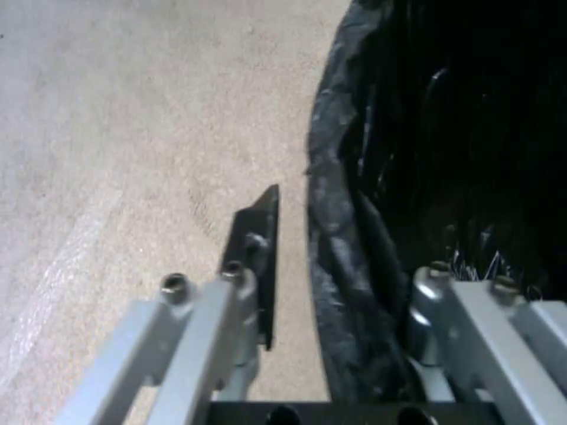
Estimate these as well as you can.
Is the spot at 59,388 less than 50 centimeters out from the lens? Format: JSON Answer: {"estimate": true}
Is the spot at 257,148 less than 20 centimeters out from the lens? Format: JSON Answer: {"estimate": false}
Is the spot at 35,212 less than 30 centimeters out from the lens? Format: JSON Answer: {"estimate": false}
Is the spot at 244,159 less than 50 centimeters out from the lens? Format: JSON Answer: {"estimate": true}
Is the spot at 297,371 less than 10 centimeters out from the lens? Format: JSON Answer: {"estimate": false}
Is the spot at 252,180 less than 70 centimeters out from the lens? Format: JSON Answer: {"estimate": true}
